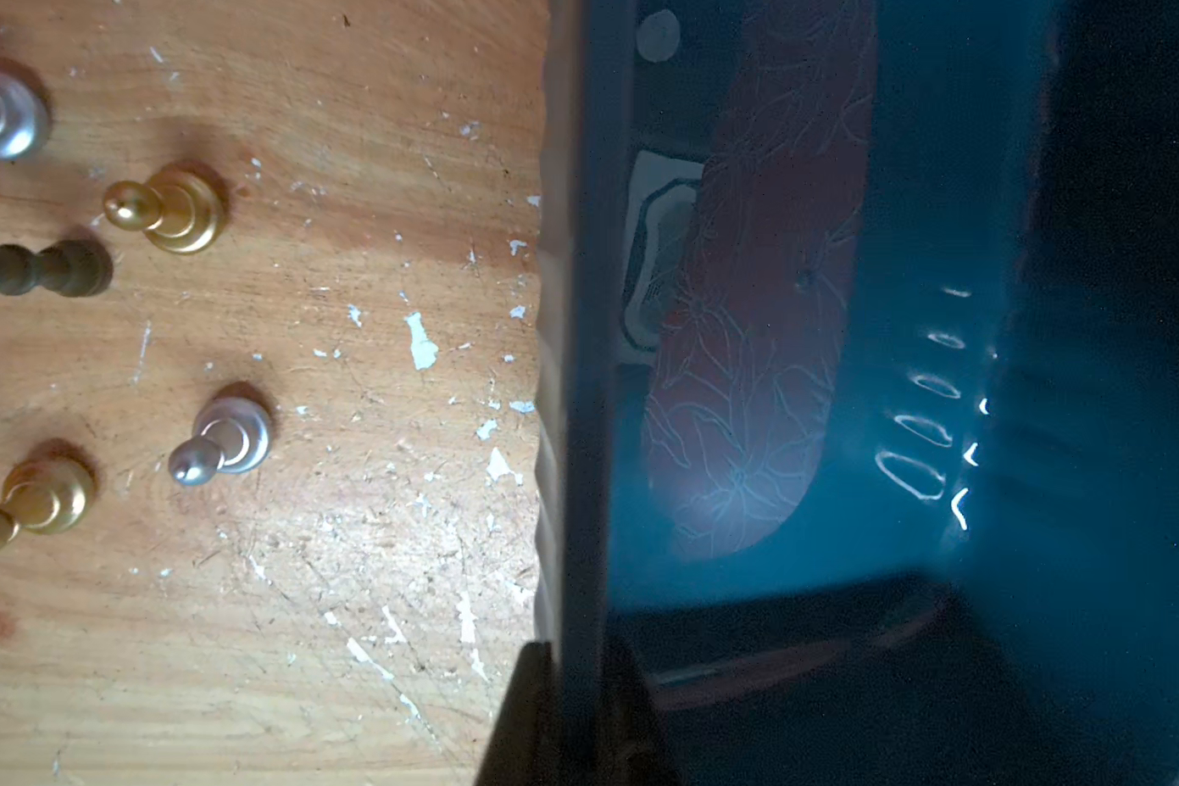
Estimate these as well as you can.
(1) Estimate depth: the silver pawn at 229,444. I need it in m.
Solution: 0.193 m
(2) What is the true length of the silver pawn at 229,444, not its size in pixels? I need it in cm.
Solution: 3.3 cm
